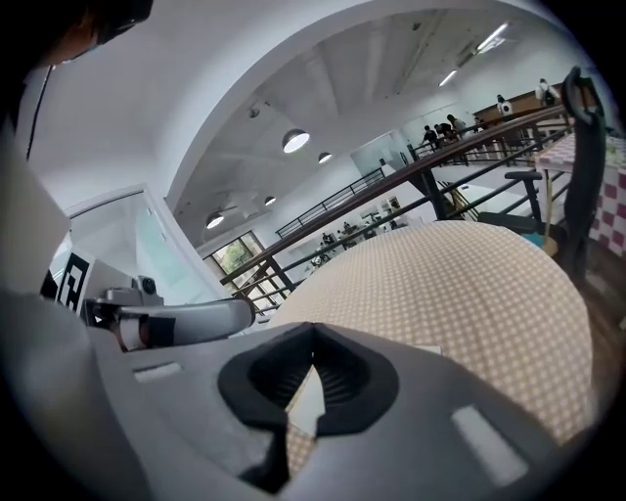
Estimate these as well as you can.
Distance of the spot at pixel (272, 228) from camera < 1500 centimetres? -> Yes.
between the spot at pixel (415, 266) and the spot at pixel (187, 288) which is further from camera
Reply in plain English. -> Ranking the spot at pixel (415, 266) and the spot at pixel (187, 288) by depth, the farther comes out as the spot at pixel (187, 288).
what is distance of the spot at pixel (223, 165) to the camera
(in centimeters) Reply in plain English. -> The spot at pixel (223, 165) lies at roughly 354 centimetres from the camera.
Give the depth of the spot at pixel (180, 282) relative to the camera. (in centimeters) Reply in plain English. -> Relative to the camera, the spot at pixel (180, 282) sits at a depth of 125 centimetres.
